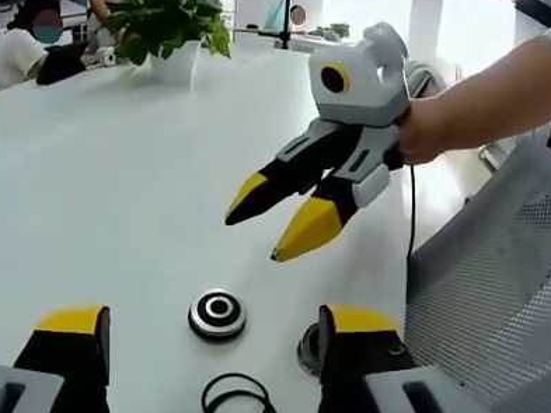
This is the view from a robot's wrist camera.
**what depth is point (452, 212) at
(Unit: millimetres)**
1848 mm

**Quick one: depth of point (233, 150)? (Unit: millimetres)**
456 mm

**Is point (414, 38) or point (216, 119) the nearer one?**
Point (216, 119)

**How far off is point (107, 230) from whoever took this picture? (Unit: millimetres)**
271 mm

**Along the camera's viewing axis, how much farther is point (443, 331) than point (318, 207)? (Unit: millimetres)**
33 mm

**Q: distance between point (452, 212) and point (318, 207)? (Unit: millimetres)**
2071 mm

**What is the Euclidean distance between point (216, 119) and point (233, 150)? (Unit: millimetres)**
133 mm

